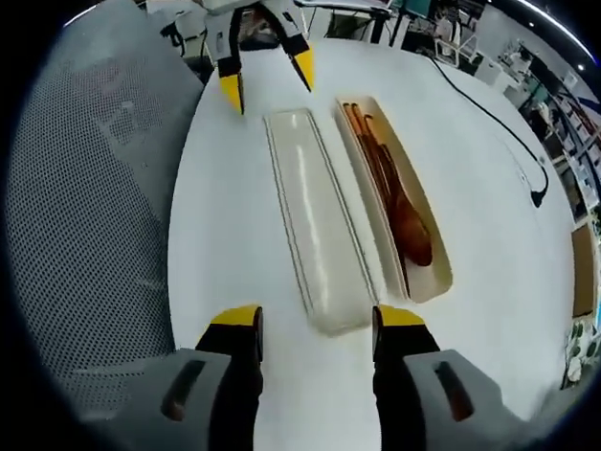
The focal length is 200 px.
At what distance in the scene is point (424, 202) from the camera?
15.7cm

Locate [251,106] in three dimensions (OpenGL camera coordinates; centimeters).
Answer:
(-6.7, 15.6, -23.0)

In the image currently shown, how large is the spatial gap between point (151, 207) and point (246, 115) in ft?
0.521

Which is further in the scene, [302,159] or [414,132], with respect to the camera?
[414,132]

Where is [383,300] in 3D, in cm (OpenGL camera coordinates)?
(6.6, -6.1, -14.6)

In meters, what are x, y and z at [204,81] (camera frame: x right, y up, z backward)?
(-0.183, 0.262, -0.272)

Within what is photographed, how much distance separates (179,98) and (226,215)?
21.8cm

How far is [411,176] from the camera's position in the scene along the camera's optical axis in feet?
0.554

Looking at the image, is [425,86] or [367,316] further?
[425,86]

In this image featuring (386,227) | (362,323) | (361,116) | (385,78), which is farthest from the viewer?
(385,78)

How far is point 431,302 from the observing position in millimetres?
144

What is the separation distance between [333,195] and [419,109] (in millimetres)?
234

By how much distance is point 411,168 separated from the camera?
0.547ft

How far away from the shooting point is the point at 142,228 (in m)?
0.158

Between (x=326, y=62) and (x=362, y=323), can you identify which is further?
(x=326, y=62)

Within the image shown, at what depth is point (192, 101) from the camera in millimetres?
245

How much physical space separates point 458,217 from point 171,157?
13.86 inches

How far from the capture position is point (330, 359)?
0.425ft

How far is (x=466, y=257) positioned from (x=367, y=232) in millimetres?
120

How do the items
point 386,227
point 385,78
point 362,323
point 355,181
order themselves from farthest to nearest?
point 385,78
point 355,181
point 386,227
point 362,323

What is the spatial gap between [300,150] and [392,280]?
0.153 m

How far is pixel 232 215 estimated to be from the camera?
6.79 inches

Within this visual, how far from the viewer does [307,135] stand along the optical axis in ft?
0.682
